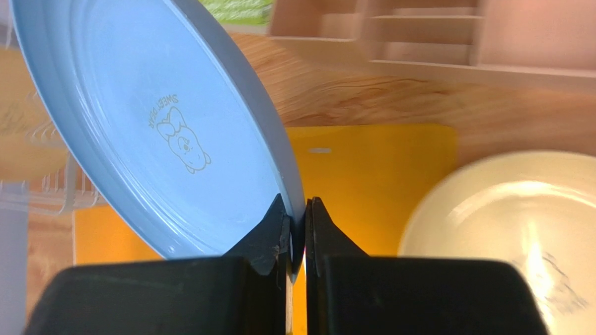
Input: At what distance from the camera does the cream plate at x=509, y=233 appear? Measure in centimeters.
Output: Roughly 24.0 centimeters.
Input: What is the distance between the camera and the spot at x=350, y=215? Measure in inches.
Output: Roughly 12.5 inches.
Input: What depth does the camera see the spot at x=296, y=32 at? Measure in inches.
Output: Roughly 12.2 inches.
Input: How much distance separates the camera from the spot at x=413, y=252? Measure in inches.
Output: Roughly 10.3 inches.
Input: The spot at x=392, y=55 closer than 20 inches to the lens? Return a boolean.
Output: True
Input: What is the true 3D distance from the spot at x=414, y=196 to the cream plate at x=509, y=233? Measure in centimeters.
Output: Roughly 7.7 centimeters.
